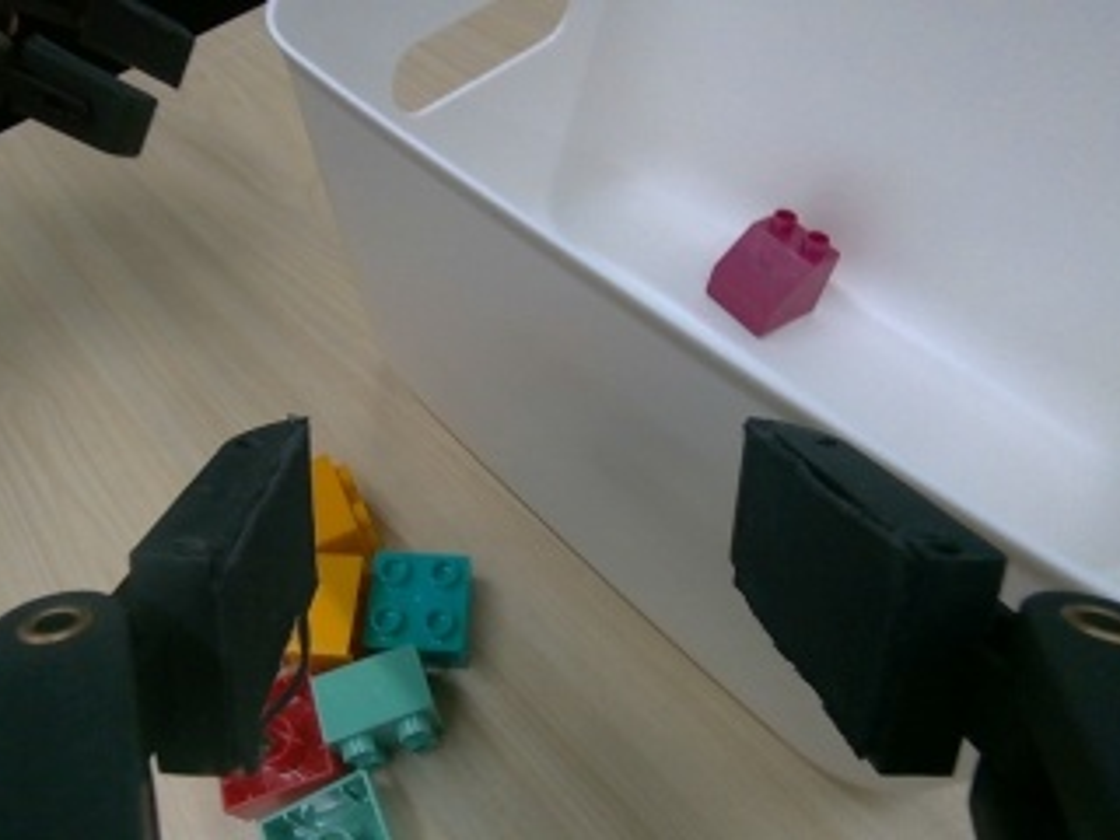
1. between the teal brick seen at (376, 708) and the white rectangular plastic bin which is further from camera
white rectangular plastic bin
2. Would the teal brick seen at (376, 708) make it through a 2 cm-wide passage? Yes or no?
No
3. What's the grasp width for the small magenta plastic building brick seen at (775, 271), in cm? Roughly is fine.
4
